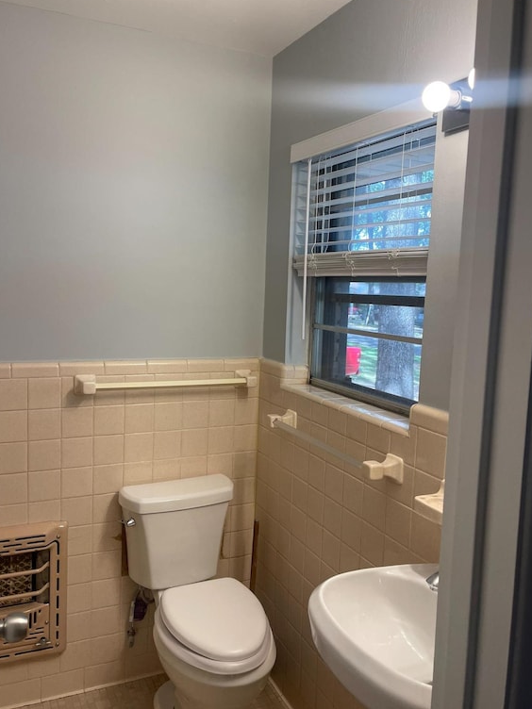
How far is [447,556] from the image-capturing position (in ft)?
1.93

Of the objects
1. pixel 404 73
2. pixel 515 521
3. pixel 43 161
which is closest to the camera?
pixel 515 521

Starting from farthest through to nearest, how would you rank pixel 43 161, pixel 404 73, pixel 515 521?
pixel 43 161, pixel 404 73, pixel 515 521

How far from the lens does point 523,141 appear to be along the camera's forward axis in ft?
1.64

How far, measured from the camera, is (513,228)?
0.51 metres

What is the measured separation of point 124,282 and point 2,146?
617 mm

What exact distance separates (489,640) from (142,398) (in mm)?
2022

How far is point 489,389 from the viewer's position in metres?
0.53

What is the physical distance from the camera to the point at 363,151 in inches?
81.5

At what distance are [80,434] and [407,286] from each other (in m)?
1.30

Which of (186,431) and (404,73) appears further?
(186,431)

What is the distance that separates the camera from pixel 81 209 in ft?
7.54

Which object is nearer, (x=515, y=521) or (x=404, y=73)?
(x=515, y=521)

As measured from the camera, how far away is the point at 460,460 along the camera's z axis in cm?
56

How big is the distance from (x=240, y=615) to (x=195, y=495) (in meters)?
0.47

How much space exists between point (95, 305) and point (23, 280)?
27 cm

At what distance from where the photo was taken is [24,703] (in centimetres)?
235

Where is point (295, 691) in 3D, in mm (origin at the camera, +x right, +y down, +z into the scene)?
(112, 1274, 2382)

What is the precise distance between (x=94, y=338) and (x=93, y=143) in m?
0.71

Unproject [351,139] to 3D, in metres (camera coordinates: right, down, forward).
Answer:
(0.27, -0.69, 2.03)

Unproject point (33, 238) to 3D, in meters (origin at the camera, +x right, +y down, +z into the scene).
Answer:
(-0.82, -0.41, 2.24)

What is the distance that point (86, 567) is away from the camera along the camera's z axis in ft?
7.93
